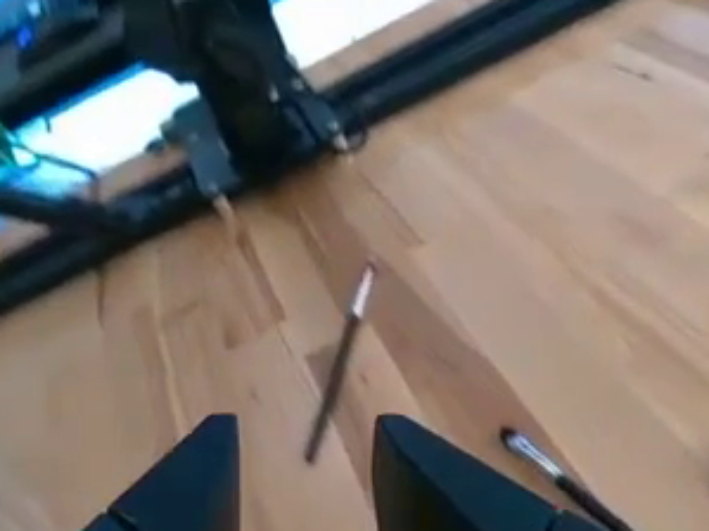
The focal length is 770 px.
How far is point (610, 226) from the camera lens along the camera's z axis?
18.06 inches

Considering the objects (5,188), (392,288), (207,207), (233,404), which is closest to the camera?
(233,404)

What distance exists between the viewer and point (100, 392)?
0.49 meters

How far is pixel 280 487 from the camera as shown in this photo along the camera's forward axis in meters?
0.39

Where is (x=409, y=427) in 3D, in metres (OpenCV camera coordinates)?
(0.007, 0.021, 0.100)

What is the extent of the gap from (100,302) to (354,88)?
28.3cm

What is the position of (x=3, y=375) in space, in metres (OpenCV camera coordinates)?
(-0.268, 0.084, 0.550)

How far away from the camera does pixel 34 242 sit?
65.7cm

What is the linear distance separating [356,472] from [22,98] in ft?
2.44

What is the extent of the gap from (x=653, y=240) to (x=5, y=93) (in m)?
0.78

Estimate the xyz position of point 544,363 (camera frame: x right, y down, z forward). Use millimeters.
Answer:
(93, 50, 397)

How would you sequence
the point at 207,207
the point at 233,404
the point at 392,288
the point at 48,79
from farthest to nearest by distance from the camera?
the point at 48,79, the point at 207,207, the point at 392,288, the point at 233,404

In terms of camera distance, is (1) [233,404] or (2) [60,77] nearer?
(1) [233,404]

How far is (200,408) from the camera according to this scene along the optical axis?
451 mm

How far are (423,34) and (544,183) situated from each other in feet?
0.87

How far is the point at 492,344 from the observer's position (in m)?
0.42

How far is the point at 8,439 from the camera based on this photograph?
0.49 meters

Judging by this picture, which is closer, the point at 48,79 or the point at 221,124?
the point at 221,124

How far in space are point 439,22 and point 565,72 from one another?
0.525 ft

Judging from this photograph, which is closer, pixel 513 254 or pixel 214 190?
pixel 513 254

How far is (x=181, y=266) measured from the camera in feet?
1.92

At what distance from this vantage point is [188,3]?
55.3 centimetres

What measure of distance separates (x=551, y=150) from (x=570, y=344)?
0.18 m
